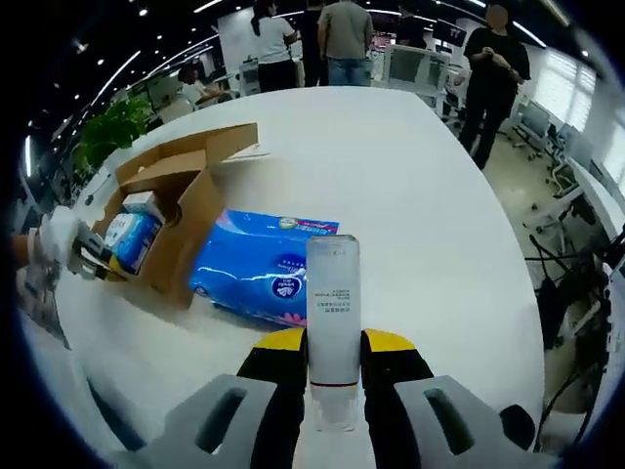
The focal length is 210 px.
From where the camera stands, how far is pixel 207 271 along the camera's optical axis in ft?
0.550

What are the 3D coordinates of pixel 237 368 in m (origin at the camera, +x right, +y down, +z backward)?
(-0.092, 0.136, -0.169)

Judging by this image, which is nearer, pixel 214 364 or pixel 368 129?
pixel 214 364

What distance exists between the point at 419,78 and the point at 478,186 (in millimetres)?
1373

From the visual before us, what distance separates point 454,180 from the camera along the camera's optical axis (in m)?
0.314

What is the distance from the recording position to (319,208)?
0.288 meters

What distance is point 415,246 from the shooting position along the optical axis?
9.51 inches

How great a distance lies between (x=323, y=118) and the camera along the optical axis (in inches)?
19.11

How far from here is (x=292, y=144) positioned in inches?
16.03

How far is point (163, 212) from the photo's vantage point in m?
0.286

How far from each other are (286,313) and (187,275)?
14.9cm

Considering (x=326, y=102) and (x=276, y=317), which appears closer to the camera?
(x=276, y=317)

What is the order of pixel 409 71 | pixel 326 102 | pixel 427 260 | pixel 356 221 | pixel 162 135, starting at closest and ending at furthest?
pixel 427 260 → pixel 356 221 → pixel 326 102 → pixel 162 135 → pixel 409 71

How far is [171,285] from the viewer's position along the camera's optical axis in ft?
0.588

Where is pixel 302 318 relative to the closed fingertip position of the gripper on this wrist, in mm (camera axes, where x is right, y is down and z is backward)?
(-29, 4, -18)

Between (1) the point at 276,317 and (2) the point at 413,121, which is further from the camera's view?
(2) the point at 413,121

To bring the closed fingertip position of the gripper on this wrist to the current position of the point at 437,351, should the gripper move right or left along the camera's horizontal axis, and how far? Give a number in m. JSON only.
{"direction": "right", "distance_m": 0.103}

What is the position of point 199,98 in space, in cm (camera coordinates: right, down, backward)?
(-166.0, -184.4, -184.9)

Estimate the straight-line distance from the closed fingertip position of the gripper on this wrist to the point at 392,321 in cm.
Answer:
9.0

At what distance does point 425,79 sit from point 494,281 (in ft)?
5.214

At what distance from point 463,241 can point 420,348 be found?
0.516 feet

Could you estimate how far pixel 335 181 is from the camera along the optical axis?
0.321 meters

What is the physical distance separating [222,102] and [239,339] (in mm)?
2967

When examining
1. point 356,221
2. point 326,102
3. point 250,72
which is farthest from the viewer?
point 250,72

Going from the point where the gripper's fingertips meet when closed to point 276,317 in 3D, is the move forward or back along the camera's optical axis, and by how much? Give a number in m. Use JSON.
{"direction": "forward", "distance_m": 0.027}

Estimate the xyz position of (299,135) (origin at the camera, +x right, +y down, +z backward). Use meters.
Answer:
(-0.062, -0.238, -0.430)

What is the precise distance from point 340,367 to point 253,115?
71.4cm
